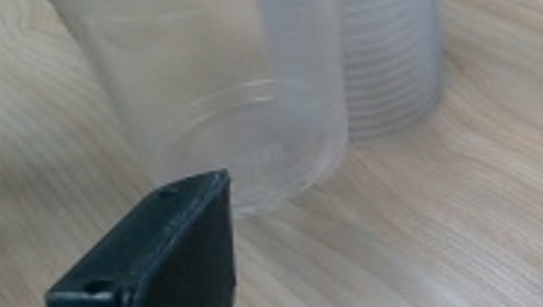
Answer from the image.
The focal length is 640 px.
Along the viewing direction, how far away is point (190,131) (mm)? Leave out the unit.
143
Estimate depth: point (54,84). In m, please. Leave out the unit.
0.331
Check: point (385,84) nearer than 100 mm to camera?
no
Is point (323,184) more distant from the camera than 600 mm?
no
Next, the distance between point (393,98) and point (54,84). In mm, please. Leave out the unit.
173
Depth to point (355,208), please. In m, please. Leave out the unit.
0.231
